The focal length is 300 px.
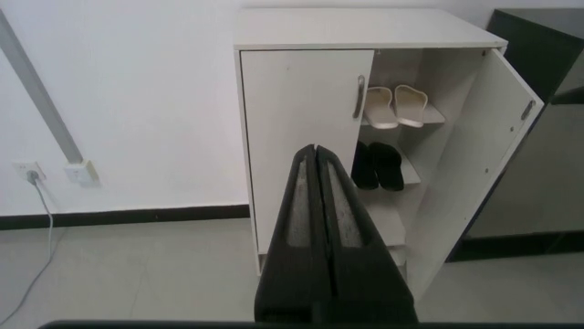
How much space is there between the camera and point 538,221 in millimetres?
916

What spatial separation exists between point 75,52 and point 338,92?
62.5 centimetres

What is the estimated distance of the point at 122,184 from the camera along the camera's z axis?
951 mm

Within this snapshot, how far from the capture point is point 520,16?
0.654 metres

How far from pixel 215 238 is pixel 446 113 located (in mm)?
789

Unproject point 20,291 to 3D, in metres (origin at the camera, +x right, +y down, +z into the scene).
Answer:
(-0.799, 0.364, 0.884)

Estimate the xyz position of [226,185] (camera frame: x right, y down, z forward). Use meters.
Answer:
(-0.211, 0.056, 0.995)

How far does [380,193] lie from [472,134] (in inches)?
17.38

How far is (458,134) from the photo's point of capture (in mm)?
642

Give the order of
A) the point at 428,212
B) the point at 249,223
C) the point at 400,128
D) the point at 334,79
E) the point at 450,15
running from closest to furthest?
the point at 334,79 → the point at 450,15 → the point at 428,212 → the point at 400,128 → the point at 249,223

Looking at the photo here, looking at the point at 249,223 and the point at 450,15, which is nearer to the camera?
the point at 450,15

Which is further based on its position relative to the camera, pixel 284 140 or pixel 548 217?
pixel 548 217

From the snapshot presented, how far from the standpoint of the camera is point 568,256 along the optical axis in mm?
1031

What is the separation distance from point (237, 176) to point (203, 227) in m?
0.236

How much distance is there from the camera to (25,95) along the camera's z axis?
0.746 metres

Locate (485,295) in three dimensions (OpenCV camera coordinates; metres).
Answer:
(0.610, 0.393, 0.920)

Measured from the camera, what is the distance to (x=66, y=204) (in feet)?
3.229

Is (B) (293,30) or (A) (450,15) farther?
(A) (450,15)

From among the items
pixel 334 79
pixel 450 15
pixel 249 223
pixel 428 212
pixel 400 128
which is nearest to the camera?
pixel 334 79

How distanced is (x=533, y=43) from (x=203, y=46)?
72.4 centimetres

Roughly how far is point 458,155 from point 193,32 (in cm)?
66.3

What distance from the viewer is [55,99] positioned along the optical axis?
2.491 feet

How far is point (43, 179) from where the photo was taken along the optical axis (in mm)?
913
